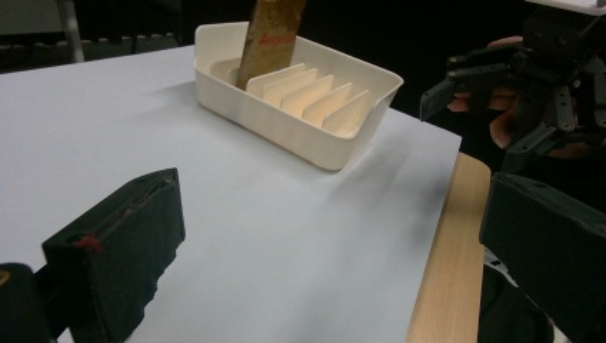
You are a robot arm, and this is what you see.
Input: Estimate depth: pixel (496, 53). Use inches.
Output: about 11.0 inches
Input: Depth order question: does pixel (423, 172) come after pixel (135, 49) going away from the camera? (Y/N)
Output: N
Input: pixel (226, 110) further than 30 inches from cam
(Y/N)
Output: N
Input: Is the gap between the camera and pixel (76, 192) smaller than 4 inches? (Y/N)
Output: N
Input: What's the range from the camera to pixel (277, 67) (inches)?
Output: about 15.5 inches
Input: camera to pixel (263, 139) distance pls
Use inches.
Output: about 14.6 inches
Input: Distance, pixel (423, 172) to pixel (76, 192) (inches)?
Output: about 14.5 inches
